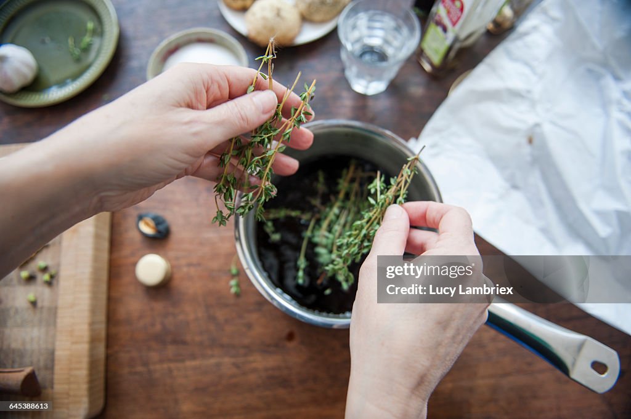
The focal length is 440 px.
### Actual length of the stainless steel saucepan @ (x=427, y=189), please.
around 30.4 centimetres

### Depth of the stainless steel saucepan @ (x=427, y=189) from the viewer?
around 35.4 centimetres

